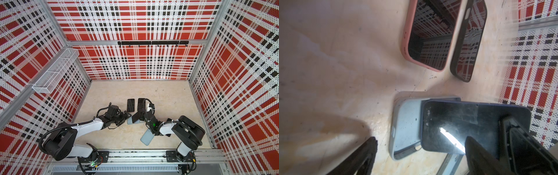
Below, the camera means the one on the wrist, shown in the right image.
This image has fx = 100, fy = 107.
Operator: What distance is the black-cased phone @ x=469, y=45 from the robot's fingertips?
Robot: The Euclidean distance from the gripper fingertips to the black-cased phone @ x=469, y=45 is 173 mm.
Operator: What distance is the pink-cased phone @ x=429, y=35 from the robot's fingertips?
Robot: The Euclidean distance from the gripper fingertips to the pink-cased phone @ x=429, y=35 is 109 mm.
